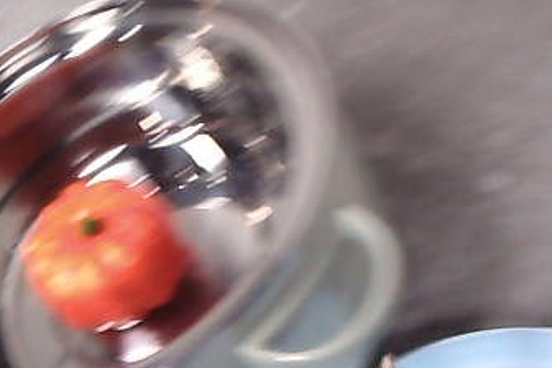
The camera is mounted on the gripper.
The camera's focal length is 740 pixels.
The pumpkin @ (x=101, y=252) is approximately 3.0 inches in width.
